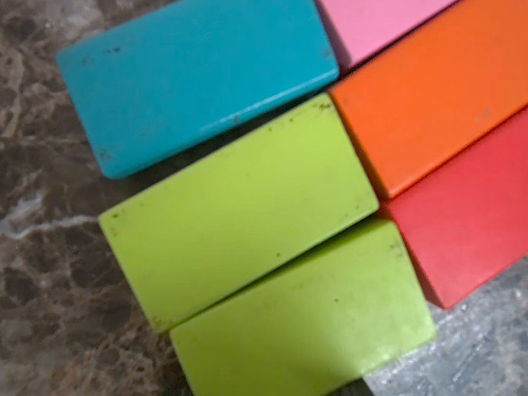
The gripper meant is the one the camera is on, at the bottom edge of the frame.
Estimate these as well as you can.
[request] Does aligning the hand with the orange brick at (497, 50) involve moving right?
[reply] Yes.
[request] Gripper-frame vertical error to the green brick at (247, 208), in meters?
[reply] Up 0.05 meters.
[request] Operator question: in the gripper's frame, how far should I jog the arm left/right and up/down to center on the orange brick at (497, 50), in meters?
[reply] Right 0.06 meters / up 0.08 meters.
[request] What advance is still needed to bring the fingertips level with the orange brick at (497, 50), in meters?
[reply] 0.03 meters.
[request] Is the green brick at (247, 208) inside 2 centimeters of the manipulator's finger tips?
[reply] No.
